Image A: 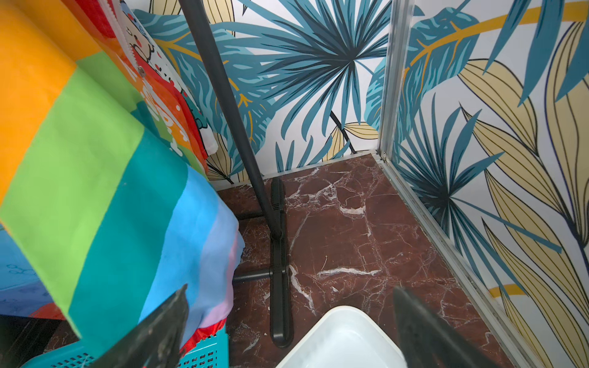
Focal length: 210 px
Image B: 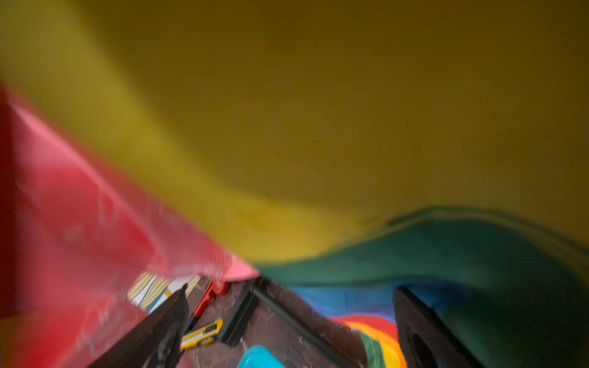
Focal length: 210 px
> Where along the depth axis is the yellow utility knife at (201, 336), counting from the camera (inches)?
Roughly 19 in from the viewpoint.
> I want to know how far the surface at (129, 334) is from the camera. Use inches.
3 in, roughly.
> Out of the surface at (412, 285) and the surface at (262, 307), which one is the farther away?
Farther: the surface at (262, 307)
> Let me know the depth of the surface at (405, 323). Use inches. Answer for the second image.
It's roughly 3 in from the lens.
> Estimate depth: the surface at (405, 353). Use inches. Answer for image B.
About 3 in from the camera.
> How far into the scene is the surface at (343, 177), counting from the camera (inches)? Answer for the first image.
Depth: 25 in.
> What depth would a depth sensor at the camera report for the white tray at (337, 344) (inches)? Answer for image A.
That's 14 in.
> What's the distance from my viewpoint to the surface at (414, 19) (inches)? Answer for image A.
Roughly 18 in.
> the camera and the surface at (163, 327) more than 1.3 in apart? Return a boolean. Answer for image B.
true
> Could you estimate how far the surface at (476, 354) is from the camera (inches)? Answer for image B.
Close to 3 in.
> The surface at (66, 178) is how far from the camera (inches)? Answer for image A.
Roughly 4 in.
